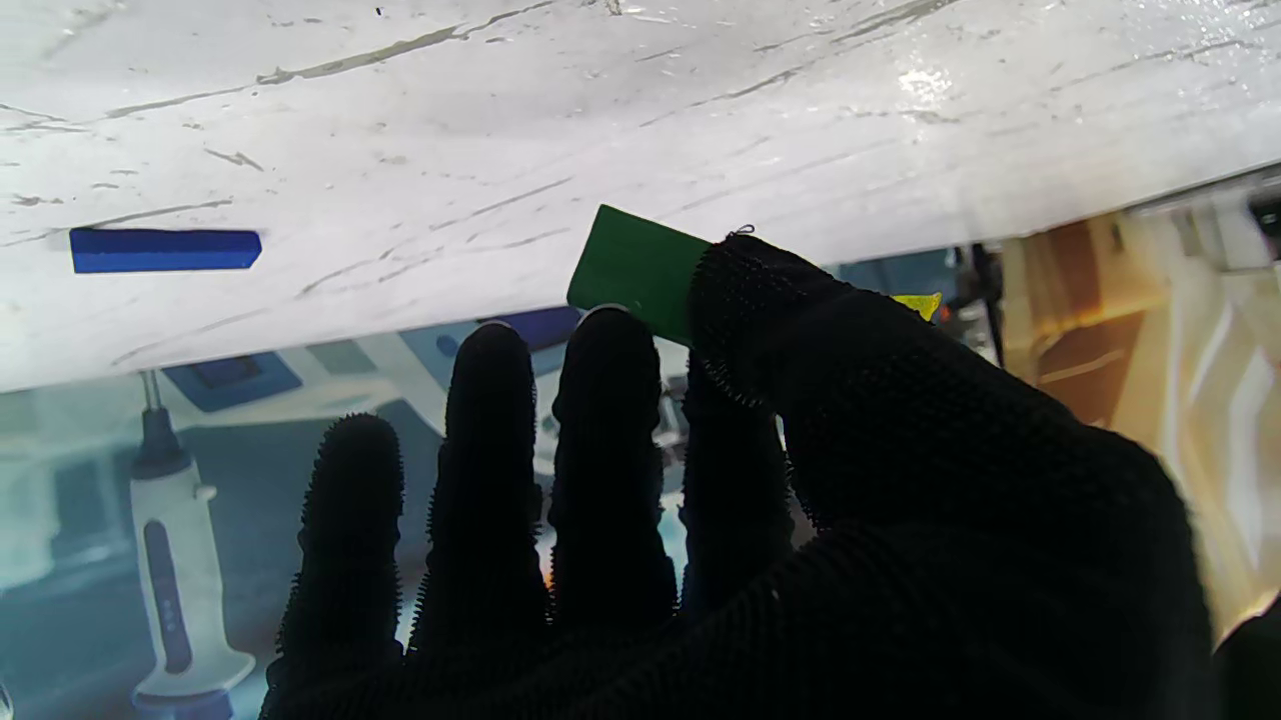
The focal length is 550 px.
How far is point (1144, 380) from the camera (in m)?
1.196
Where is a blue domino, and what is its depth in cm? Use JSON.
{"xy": [165, 248], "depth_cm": 14.7}
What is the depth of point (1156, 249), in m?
1.333
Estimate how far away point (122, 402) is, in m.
0.451
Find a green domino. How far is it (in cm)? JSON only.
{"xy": [632, 270], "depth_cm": 10.4}
